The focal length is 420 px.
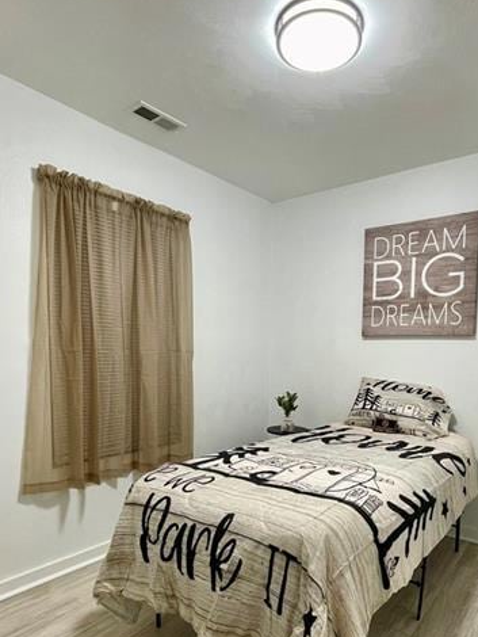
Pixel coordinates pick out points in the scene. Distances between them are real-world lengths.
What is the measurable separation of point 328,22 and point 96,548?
2.89 meters

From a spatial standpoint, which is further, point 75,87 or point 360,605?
point 75,87

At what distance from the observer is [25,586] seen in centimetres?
213

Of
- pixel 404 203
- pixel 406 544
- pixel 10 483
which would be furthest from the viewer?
pixel 404 203

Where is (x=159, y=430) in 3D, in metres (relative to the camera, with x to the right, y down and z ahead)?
(-0.54, 0.78, 2.81)

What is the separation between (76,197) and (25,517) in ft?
5.85

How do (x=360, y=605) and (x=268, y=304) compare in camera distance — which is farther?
(x=268, y=304)

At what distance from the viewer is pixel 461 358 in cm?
279

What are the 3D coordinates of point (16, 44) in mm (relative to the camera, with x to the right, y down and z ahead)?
(-967, -1167, 2204)

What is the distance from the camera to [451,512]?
199 cm

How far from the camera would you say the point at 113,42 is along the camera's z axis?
7.03ft

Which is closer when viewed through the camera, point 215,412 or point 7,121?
point 7,121

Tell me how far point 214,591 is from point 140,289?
191cm

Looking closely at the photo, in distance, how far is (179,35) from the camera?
2063 millimetres

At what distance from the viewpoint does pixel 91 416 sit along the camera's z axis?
8.13ft

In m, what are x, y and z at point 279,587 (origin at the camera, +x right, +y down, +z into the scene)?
(0.13, 0.86, 1.20)

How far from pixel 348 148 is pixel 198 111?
0.99 metres

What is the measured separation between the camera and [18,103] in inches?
97.5

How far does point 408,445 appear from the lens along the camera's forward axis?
235cm

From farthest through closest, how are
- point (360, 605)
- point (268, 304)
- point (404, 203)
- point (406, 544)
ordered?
point (268, 304) → point (404, 203) → point (406, 544) → point (360, 605)

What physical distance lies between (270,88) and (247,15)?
1.54 ft

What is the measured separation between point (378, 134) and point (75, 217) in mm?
1864

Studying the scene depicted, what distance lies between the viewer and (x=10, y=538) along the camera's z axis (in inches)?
83.9
